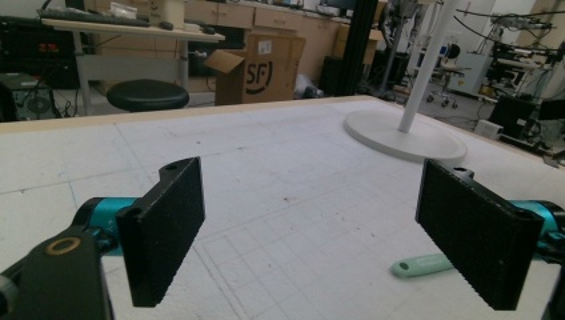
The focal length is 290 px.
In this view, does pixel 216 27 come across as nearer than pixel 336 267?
No

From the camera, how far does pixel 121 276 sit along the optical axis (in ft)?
0.620

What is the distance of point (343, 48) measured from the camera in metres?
3.382

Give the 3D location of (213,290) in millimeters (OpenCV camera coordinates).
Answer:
(-45, 86, 190)

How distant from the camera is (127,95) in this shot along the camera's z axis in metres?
1.119

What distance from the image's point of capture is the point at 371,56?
10.922 feet

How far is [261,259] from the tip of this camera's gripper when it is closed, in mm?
129

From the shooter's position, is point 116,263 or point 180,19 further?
point 180,19

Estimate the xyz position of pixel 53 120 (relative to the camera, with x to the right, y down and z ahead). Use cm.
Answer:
(-30.2, -5.1, 37.8)

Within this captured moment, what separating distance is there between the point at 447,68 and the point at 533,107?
1629mm

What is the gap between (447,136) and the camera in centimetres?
51.8

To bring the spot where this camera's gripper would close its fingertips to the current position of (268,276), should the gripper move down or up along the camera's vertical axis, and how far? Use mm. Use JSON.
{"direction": "down", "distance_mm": 76}

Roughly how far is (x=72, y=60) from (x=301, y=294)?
2769 mm

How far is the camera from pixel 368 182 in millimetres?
350

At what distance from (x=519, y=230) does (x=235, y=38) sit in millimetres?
2935

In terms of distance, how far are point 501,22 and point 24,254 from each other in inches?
208.53

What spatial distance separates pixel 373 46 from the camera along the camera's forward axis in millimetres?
3286

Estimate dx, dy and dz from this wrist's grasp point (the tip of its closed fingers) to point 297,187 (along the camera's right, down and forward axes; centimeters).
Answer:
(0.7, 2.3, 20.3)

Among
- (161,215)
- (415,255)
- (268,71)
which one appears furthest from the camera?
(268,71)

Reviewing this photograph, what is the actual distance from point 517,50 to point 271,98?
13.400 feet

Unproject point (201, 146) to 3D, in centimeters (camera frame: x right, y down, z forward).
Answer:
(-10.4, -1.7, 37.3)

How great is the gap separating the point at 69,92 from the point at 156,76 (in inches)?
33.91

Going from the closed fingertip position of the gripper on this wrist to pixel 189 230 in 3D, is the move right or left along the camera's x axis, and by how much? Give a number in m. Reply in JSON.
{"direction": "left", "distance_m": 0.038}

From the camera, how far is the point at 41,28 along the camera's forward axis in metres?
2.129

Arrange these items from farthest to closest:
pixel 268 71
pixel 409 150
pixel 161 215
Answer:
pixel 268 71, pixel 409 150, pixel 161 215

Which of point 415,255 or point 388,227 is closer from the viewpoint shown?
point 415,255

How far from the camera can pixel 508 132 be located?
2616mm
